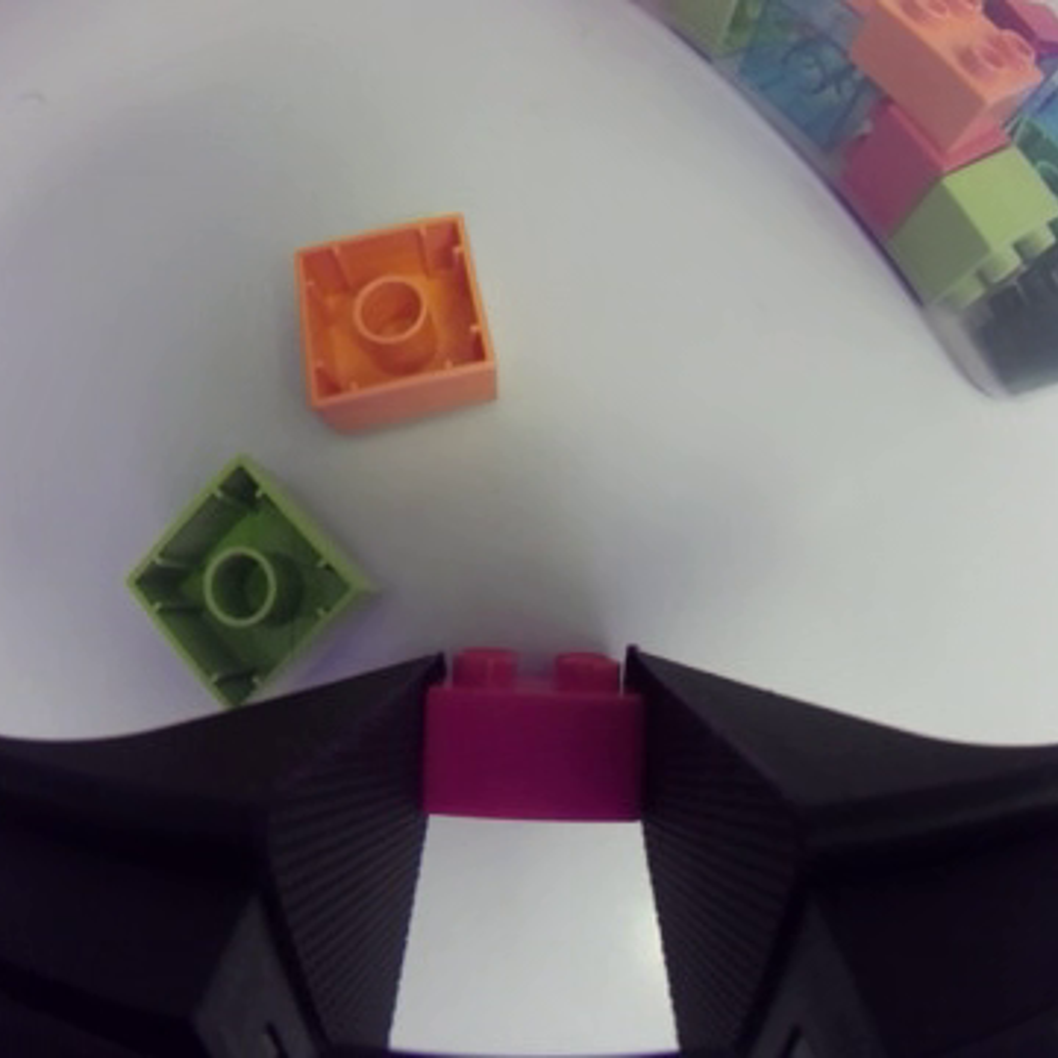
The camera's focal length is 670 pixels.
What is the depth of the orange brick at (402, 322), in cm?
11.7
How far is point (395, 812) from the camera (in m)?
0.074
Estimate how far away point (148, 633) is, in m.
0.119
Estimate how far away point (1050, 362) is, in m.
0.113
